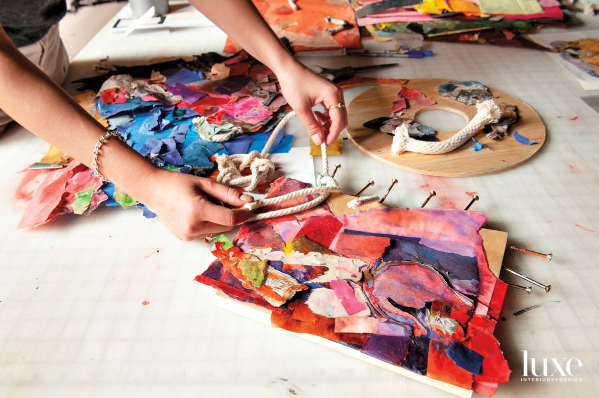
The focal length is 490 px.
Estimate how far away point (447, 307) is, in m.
0.580
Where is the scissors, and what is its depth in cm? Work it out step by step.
Position in the image: (347, 72)
Endpoints: (308, 67), (398, 65)
Span in the image = √((398 - 308)² + (67 - 65)²) = 90 px
Actual span ≈ 18.4 cm
Depth = focal length × actual span / span in the image = 490 × 18.4 / 90 = 100.2 cm
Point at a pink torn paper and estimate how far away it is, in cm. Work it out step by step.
Position in the image: (60, 194)
Endpoints: (17, 226), (91, 172)
Span in the image = √((91 - 17)² + (226 - 172)²) = 92 px
Actual span ≈ 14.2 cm
Depth = focal length × actual span / span in the image = 490 × 14.2 / 92 = 75.6 cm
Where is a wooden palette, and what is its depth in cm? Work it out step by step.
Position in the image: (453, 158)
Endpoints: (349, 120), (541, 145)
Span in the image = √((541 - 349)² + (145 - 120)²) = 194 px
Actual span ≈ 32.1 cm
Depth = focal length × actual span / span in the image = 490 × 32.1 / 194 = 81.1 cm
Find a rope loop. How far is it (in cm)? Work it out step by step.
Position in the image: (452, 142)
Endpoints: (392, 150), (500, 113)
Span in the image = √((500 - 392)² + (150 - 113)²) = 114 px
Actual span ≈ 18.2 cm
Depth = focal length × actual span / span in the image = 490 × 18.2 / 114 = 78.2 cm
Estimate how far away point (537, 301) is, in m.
0.608
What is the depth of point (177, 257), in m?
0.680
